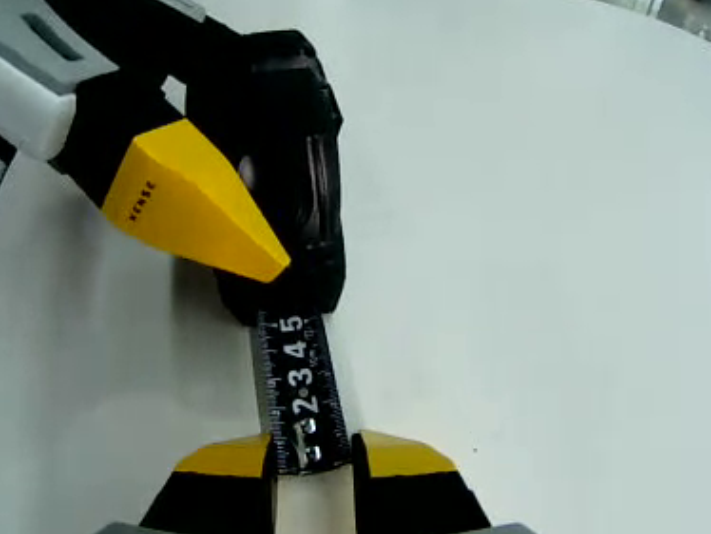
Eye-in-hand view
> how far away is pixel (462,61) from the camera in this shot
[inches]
~11 in
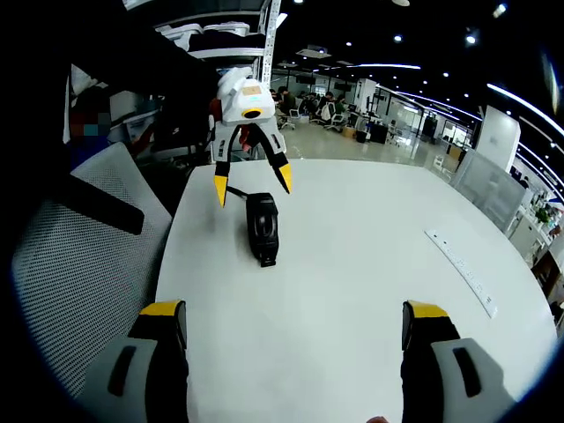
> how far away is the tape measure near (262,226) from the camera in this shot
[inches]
~10 in
